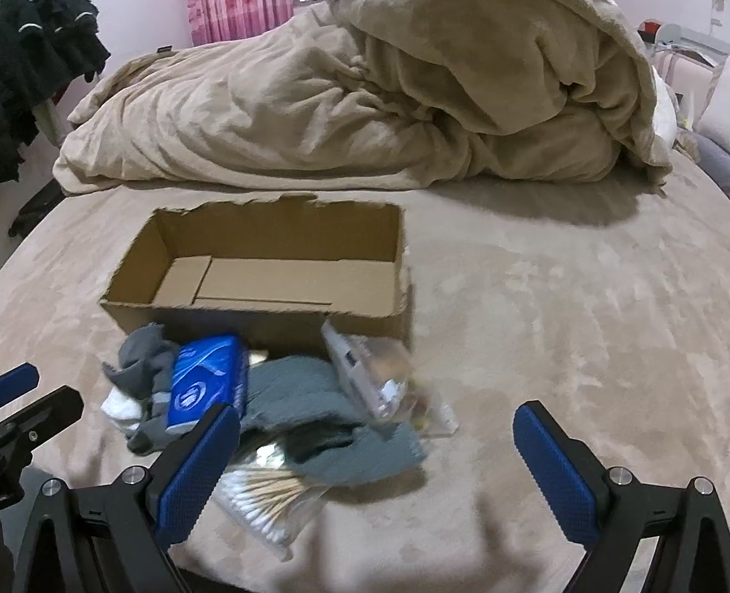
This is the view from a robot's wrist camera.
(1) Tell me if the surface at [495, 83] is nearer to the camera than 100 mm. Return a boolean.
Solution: false
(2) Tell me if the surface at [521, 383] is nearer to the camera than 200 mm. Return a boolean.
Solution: false
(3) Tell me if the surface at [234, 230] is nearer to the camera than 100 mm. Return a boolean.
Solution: false
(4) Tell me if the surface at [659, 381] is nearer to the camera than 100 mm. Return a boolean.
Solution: false
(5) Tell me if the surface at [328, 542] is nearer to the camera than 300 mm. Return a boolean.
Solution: true
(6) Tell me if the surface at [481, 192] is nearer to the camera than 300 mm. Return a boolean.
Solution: false
